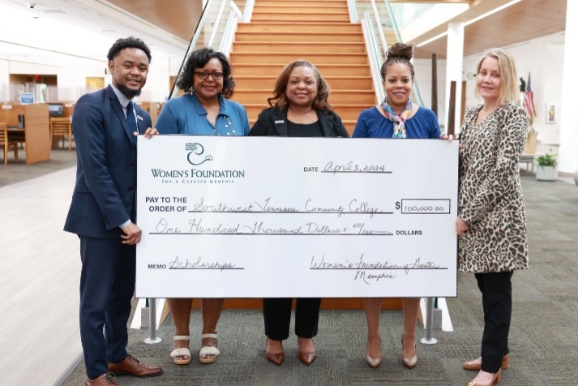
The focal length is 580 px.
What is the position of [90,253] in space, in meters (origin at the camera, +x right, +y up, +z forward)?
(-0.89, -0.27, 2.67)

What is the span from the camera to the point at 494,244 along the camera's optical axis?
8.86 feet

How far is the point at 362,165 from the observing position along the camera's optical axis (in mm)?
2782

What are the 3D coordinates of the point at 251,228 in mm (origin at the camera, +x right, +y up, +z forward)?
(-179, -170, 2818)

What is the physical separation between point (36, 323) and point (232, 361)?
4.75ft

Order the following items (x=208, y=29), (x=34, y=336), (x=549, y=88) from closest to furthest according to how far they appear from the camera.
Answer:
(x=34, y=336), (x=208, y=29), (x=549, y=88)

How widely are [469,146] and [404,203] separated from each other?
0.42 metres

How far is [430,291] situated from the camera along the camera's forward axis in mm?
2859

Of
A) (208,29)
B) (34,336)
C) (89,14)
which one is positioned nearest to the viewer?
(34,336)

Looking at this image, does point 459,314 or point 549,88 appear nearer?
point 459,314

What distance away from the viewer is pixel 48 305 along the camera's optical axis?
165 inches

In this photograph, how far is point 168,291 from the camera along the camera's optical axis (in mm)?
2840

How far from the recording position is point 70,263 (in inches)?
206

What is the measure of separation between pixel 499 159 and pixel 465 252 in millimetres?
497

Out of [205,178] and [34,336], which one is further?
[34,336]

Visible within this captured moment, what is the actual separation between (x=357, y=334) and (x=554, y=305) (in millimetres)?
1592

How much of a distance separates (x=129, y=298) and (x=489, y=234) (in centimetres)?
180

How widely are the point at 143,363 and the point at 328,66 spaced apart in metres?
4.92

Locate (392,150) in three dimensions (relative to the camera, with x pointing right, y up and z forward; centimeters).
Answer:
(50, 20, 277)

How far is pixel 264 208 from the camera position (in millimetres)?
2809

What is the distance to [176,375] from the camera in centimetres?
306

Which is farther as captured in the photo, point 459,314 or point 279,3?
point 279,3

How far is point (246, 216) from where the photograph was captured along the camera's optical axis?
111 inches
